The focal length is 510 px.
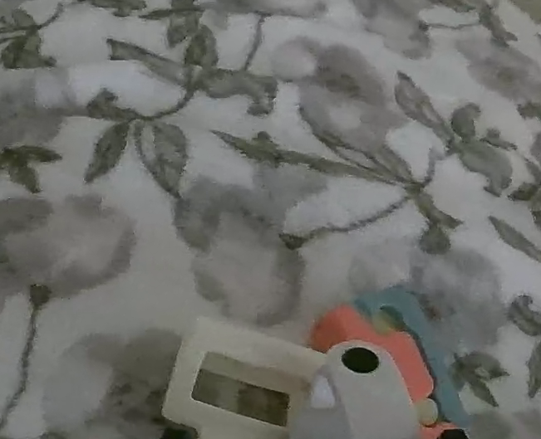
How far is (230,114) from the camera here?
22.7 cm

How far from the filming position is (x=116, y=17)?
250 millimetres

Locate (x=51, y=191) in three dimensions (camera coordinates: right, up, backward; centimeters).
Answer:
(-9.1, 1.4, -19.8)

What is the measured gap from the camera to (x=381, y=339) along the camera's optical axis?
0.583ft

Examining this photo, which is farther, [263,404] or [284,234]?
[284,234]

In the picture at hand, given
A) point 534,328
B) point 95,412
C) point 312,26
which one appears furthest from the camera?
point 312,26

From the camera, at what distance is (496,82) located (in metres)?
0.29

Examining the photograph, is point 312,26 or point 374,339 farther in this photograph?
point 312,26

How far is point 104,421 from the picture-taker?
163 mm

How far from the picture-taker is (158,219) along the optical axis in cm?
20.3

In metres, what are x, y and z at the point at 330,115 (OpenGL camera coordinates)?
(0.028, 0.050, -0.239)

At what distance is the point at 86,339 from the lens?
0.576 feet

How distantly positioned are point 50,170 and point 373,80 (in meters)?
0.17

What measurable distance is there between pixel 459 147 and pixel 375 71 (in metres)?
0.06

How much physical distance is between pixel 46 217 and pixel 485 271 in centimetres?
19.1

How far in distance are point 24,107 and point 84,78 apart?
0.03 metres

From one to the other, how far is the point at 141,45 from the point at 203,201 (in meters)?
0.10

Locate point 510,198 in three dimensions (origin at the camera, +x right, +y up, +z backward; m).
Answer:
(0.126, 0.015, -0.250)

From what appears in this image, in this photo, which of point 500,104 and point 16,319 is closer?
point 16,319

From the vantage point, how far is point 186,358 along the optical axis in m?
0.15

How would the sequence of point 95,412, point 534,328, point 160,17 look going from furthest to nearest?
point 160,17 → point 534,328 → point 95,412

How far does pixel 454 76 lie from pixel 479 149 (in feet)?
0.19

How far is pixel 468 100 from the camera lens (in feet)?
0.92
